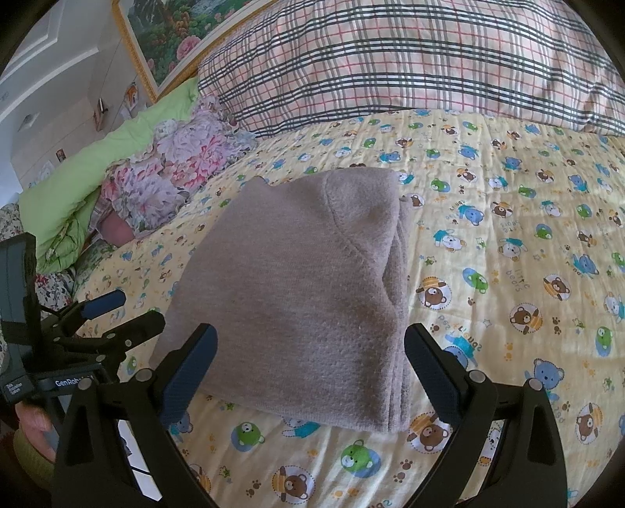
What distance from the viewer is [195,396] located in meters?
0.172

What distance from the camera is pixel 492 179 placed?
9.55 inches

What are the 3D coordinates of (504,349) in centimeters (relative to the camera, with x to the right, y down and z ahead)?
(14.2, 6.7, 12.3)

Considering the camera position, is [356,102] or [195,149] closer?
[356,102]

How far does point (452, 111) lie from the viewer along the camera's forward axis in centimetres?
32.8

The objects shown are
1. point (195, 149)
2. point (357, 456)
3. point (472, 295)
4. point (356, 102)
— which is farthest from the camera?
point (195, 149)

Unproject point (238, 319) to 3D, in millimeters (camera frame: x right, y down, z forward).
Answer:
(-53, 46, 170)

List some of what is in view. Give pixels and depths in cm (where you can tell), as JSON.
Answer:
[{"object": "floral cloth", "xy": [172, 172], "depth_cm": 51.6}, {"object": "grey garment", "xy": [305, 274], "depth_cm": 16.5}, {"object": "green quilt", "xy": [98, 156]}]

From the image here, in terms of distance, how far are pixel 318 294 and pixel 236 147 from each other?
1.985ft

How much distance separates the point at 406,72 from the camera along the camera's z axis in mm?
332

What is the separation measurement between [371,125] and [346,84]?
117mm

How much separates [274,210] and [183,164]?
0.443 metres

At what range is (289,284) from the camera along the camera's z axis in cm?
16.6

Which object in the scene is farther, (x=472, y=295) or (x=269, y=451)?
(x=472, y=295)

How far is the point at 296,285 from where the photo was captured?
0.536ft

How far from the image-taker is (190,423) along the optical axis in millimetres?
155

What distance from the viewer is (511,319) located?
5.37 inches

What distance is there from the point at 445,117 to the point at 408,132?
0.279ft
